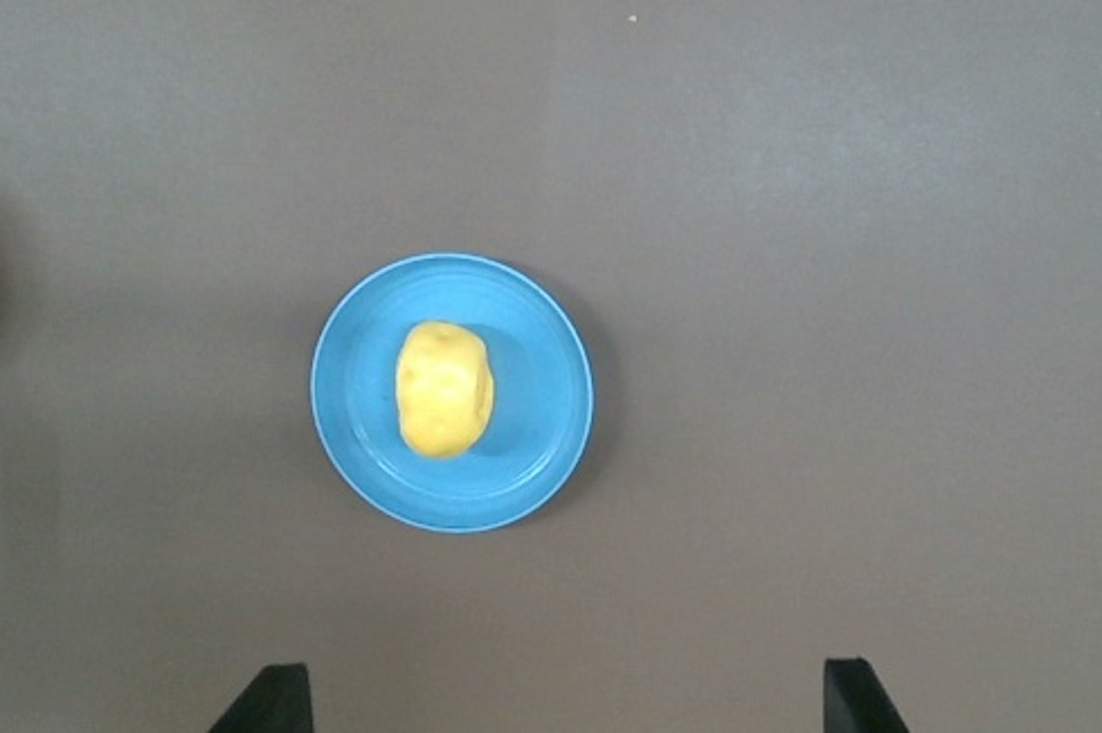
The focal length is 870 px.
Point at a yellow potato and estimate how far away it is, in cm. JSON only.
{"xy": [444, 372], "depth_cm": 56.1}
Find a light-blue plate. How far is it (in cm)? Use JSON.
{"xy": [527, 450], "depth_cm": 61.9}
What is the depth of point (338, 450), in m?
0.62
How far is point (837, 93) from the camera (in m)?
0.58
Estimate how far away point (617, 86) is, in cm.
58.4
